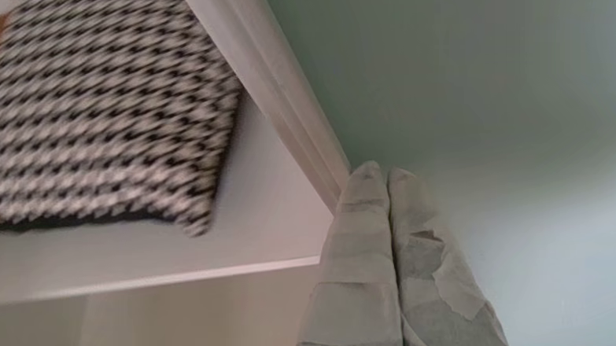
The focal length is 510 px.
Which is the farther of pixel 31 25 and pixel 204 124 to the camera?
pixel 31 25

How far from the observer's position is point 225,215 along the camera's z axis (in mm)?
490

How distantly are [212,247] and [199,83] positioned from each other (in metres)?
0.150

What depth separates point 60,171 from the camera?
0.445 meters

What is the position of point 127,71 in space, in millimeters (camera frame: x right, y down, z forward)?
(-158, -88, 459)

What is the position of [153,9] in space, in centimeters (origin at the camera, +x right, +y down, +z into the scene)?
(-14.5, -15.2, 49.3)

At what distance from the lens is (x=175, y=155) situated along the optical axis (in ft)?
1.346

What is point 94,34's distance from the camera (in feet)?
1.614

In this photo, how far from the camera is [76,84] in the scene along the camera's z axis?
1.529ft

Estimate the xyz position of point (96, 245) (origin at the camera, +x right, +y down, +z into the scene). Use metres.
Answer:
(-0.215, 0.075, 0.523)

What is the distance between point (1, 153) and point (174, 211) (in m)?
0.183

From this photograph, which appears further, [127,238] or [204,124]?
[127,238]

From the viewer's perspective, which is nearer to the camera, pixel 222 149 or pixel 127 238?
pixel 222 149

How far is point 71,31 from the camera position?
1.645ft

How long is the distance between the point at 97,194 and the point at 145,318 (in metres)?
0.655

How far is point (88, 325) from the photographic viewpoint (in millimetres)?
1044

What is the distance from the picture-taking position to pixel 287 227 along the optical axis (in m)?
0.463

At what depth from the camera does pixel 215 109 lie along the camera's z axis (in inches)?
17.22

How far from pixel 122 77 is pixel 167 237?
155mm

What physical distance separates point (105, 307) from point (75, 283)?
0.597 meters

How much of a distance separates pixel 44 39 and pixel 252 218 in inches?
10.38
